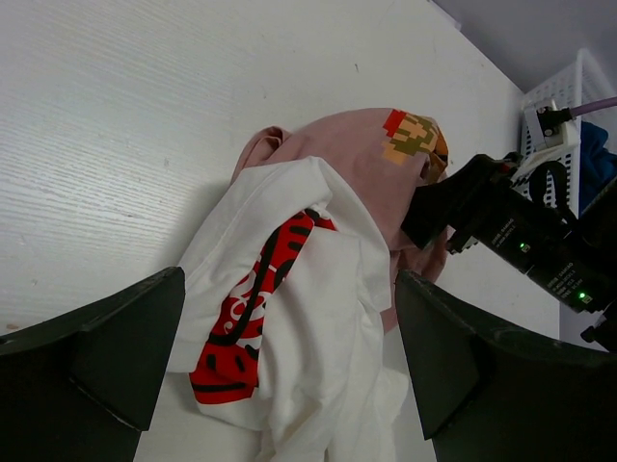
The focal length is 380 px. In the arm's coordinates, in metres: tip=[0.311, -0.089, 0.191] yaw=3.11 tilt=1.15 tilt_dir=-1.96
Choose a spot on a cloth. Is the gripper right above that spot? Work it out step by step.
Cloth: pixel (387, 151)
Spot straight below the gripper: (151, 282)
Error right in the image ≈ 0.196 m
Error up in the image ≈ 0.129 m
Image right, in the arm's axes = (cos(yaw), sin(yaw)) = (cos(3.11), sin(3.11)) = (-1.000, 0.032)
Image up, in the arm's axes = (-sin(yaw), cos(yaw)) = (-0.032, -1.000)
Move = error right × image right + error up × image up = 0.196 × (-1.000, 0.032) + 0.129 × (-0.032, -1.000) = (-0.200, -0.123) m
Target = tip + move = (0.311, -0.089) + (-0.200, -0.123) = (0.111, -0.212) m
Length of the move = √((-0.200)² + (-0.123)²) = 0.235 m
Lined up (within 0.02 m)? 0.235 ≥ 0.02, so no
